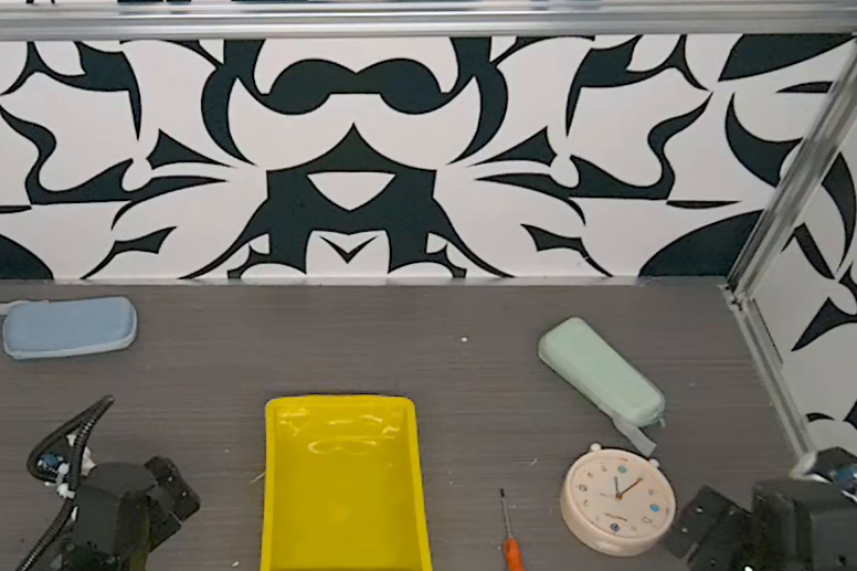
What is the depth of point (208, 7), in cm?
96.9
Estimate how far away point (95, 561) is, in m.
0.684
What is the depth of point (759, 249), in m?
1.199
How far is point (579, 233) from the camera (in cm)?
122.9
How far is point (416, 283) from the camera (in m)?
1.267
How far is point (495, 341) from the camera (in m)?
1.167
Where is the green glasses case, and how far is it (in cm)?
(581, 352), 112.7 cm
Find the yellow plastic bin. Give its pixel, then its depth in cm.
(345, 519), 99.3 cm
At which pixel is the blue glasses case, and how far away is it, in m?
(67, 326), 1.146 m
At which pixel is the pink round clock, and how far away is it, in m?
(614, 501), 0.980 m
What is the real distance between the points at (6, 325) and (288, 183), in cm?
43.5
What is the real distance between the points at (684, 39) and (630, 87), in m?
0.079
